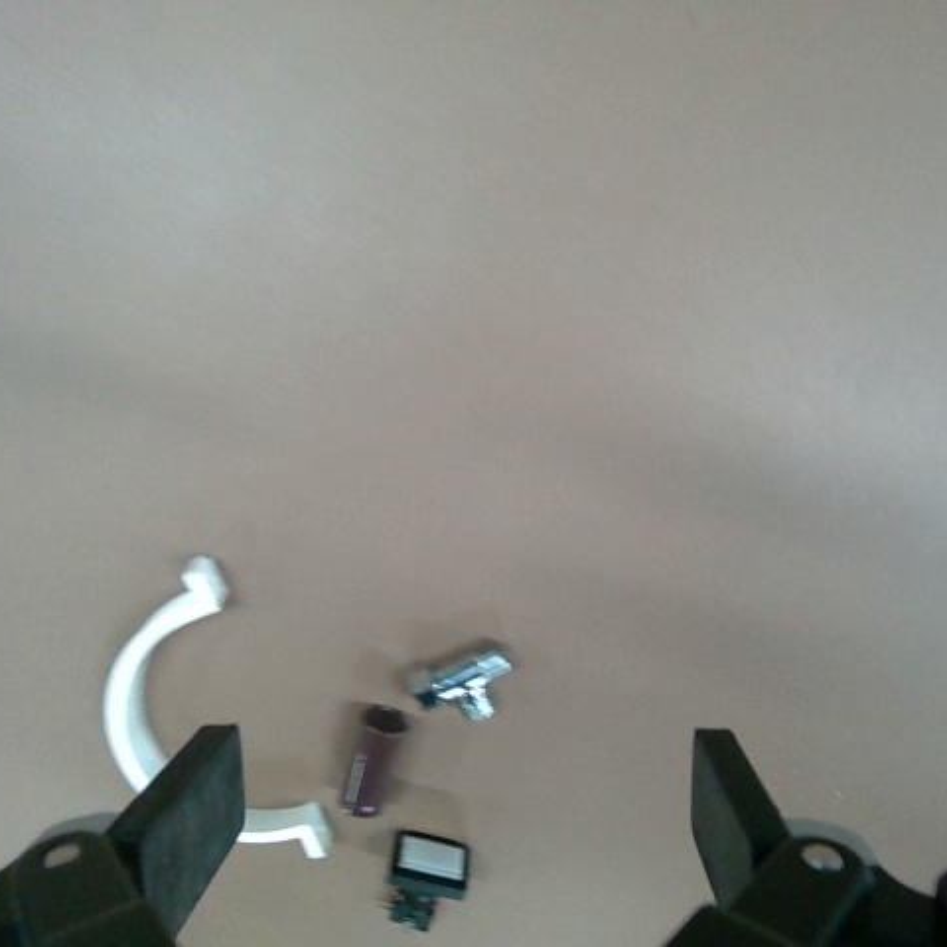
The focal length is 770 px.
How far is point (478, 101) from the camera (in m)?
0.403
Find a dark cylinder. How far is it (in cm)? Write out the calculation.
Position in the image: (375, 760)
Edges: (361, 815), (389, 706)
Size in the image = sqrt((389 - 361)**2 + (815 - 706)**2) = 113 px
Physical size ~ 6.6 cm
Distance = focal length * physical size / size in the image = 770 * 6.6 / 113 = 45.0 cm
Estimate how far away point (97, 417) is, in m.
0.428
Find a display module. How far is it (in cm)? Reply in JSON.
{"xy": [431, 865], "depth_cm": 47.6}
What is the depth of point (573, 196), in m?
0.417
